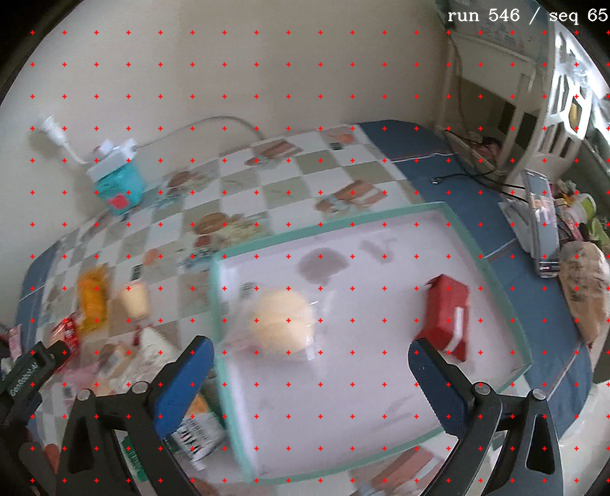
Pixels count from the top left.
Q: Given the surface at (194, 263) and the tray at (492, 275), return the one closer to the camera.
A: Going with the tray at (492, 275).
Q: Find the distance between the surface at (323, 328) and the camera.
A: I'd say 0.218 m.
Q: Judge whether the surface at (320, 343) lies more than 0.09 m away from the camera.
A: yes
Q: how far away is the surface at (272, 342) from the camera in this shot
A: That's 0.173 m.
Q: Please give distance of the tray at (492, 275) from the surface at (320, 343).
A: approx 0.204 m
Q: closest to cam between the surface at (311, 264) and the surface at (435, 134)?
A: The surface at (311, 264) is nearer.
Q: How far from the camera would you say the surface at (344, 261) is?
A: Looks like 0.256 m.
